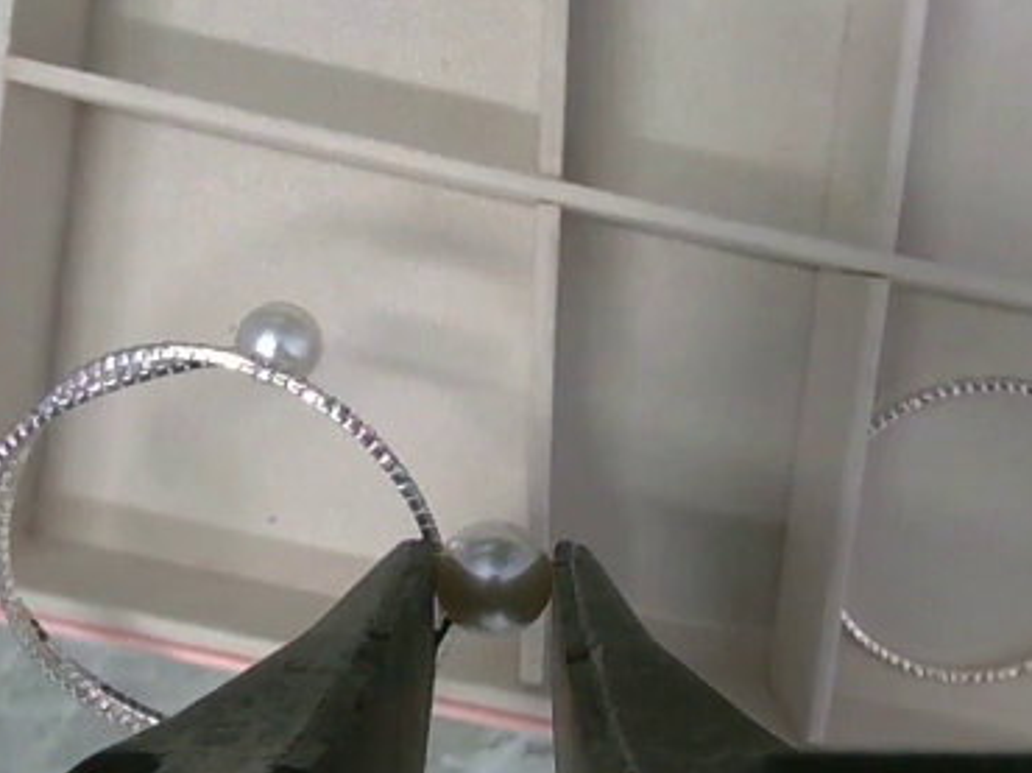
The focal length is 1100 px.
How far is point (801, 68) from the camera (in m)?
0.183
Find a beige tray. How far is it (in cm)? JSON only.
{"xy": [679, 118], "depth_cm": 18.6}
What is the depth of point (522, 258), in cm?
18.9
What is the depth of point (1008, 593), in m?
0.202
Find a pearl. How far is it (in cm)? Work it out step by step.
Position in the image: (492, 573)
Edges: (493, 523), (493, 632)
Span in the image = 632 - 523 = 109 px
True span ≈ 1.5 cm
Distance from the camera = focal length * true span / span in the image = 1100 * 1.5 / 109 = 15.1 cm
